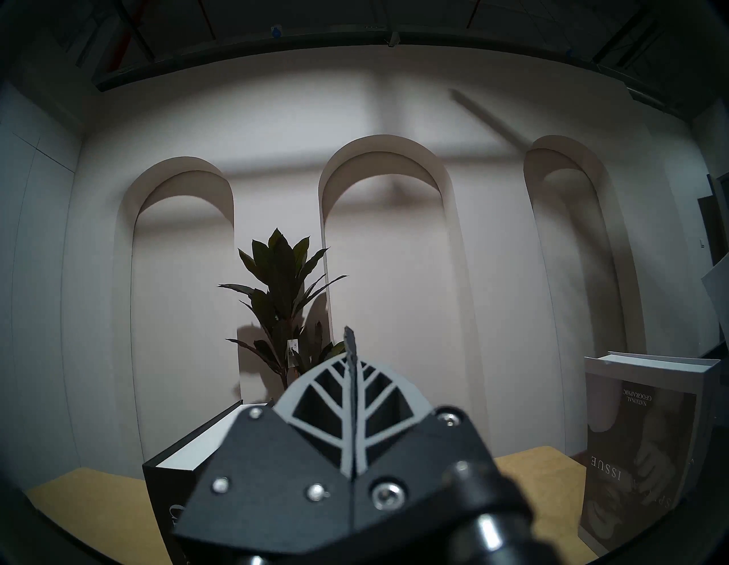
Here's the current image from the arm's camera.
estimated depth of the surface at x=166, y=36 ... 268.4 cm.
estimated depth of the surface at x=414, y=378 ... 161.0 cm.
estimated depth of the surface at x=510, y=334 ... 146.9 cm.
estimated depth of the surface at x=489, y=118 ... 169.1 cm.
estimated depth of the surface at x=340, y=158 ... 170.3 cm.
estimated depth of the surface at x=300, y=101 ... 166.4 cm.
